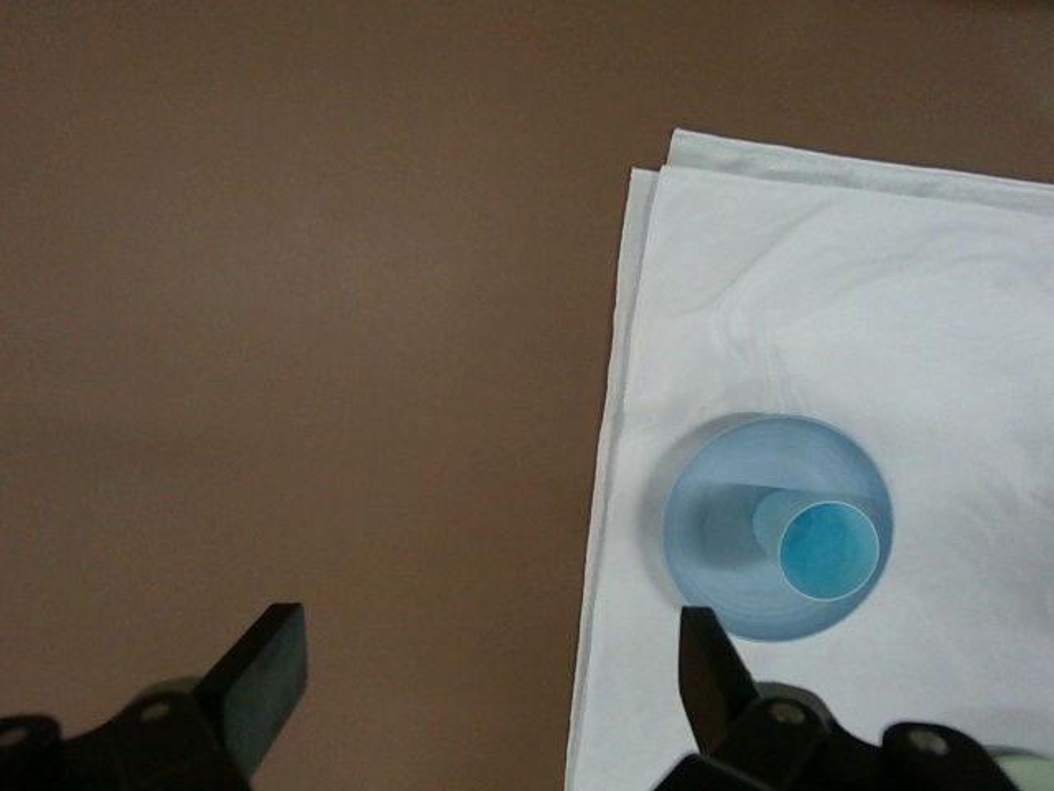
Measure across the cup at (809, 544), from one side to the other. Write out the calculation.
Real size ≈ 7.7 cm
Edges: (782, 572), (850, 505)
Size in pixels = √((850 − 782)² + (572 − 505)²) = 95 px
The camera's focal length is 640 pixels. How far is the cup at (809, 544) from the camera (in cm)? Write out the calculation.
Depth = focal length × real size / size in pixels = 640 × 7.7 / 95 = 51.9 cm
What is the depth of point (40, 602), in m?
0.576
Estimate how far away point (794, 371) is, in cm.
54.4
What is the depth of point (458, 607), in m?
0.572
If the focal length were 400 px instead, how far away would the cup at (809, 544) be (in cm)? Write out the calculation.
Depth = focal length × real size / size in pixels = 400 × 7.7 / 95 = 32.4 cm
